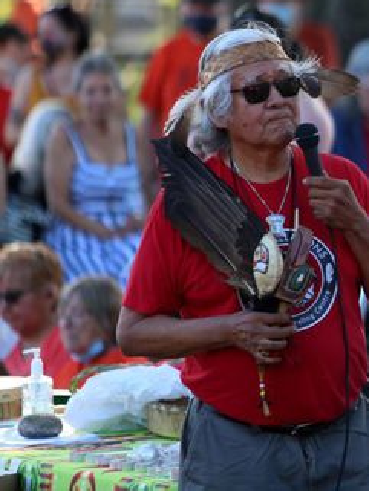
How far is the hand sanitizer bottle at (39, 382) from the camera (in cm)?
1203.1
